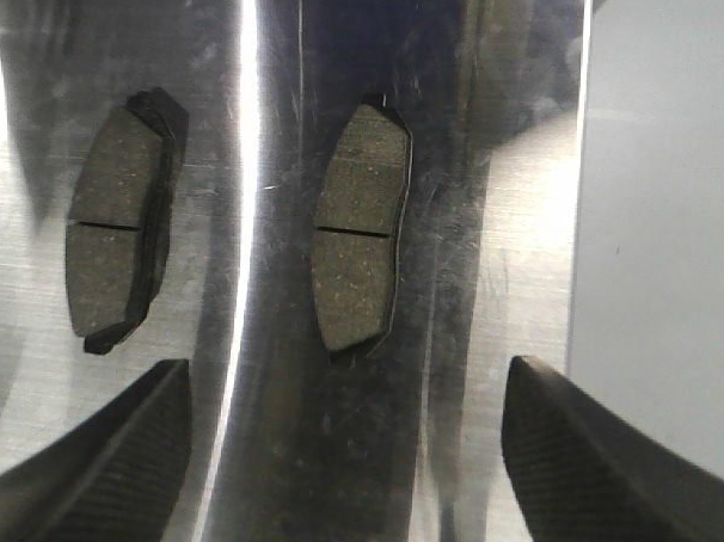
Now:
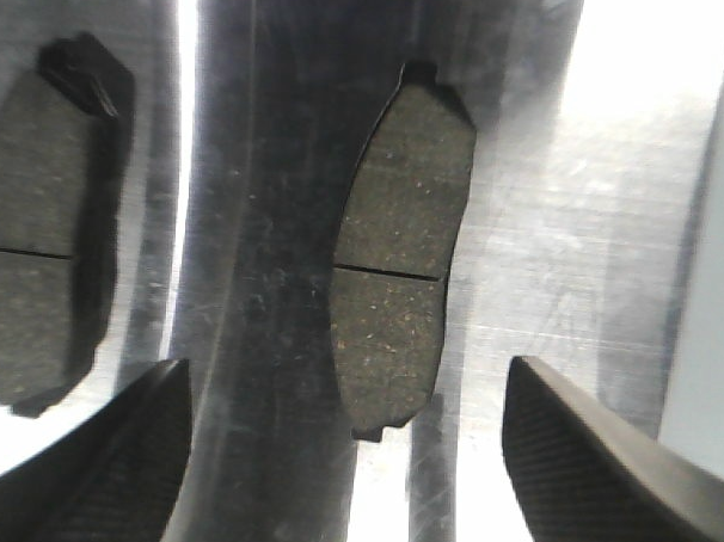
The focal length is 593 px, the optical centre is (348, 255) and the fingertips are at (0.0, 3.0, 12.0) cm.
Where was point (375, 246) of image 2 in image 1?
[342, 212]
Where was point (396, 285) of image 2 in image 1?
[356, 239]
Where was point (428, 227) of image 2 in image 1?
[377, 197]
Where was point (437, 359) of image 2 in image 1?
[389, 296]
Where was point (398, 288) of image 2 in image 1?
[358, 241]
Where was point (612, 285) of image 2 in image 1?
[517, 244]
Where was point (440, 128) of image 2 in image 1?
[383, 131]
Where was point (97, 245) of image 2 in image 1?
[156, 221]
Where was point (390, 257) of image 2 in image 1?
[352, 219]
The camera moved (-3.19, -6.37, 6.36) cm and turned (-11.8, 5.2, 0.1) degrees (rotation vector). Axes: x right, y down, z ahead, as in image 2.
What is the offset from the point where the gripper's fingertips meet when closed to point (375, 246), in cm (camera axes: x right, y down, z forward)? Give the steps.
In image 1: (342, 212)
Lens distortion: small
Corrected for the turn = (342, 212) rotated by (11.8, -5.2, -0.1) degrees = (286, 85)
Disparity in y = 85 − 246 = -161 px
Pixels from centre = 85 − 255 = -170 px
Depth = (focal length × move down − pixels from centre × move ahead) ÷ disparity = (593 × (-6.37) − (-170) × 6.36) ÷ (-161) = (-3777.41 − (-1081.2)) ÷ (-161) = -2696.21 ÷ (-161) = 16.7 cm
Right of the camera = (x − centre x) × depth ÷ focal length = (375 − 348) × 16.7 ÷ 593 = 0.8 cm
Down from the camera = (y − centre y) × depth ÷ focal length = (246 − 255) × 16.7 ÷ 593 = -0.3 cm
Offset = (right, down, depth) − fingertips = (0.8, -0.3, 16.7) − (0.0, 3.0, 12.0) = (0.8, -3.3, 4.7) cm
Would closing now pinch that exact spot? no
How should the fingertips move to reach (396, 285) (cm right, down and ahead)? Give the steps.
In image 1: (356, 239)
Lens distortion: small
Corrected for the turn = (356, 239) rotated by (11.8, -5.2, -0.1) degrees = (301, 114)
Disparity in y = 114 − 285 = -171 px
Pixels from centre = 114 − 255 = -141 px
Depth = (focal length × move down − pixels from centre × move ahead) ÷ disparity = (593 × (-6.37) − (-141) × 6.36) ÷ (-171) = (-3777.41 − (-896.76)) ÷ (-171) = -2880.65 ÷ (-171) = 16.8 cm
Right of the camera = (x − centre x) × depth ÷ focal length = (396 − 348) × 16.8 ÷ 593 = 1.4 cm
Down from the camera = (y − centre y) × depth ÷ focal length = (285 − 255) × 16.8 ÷ 593 = 0.8 cm
Offset = (right, down, depth) − fingertips = (1.4, 0.8, 16.8) − (0.0, 3.0, 12.0) = (1.4, -2.2, 4.8) cm
Would closing now pinch that exact spot? no
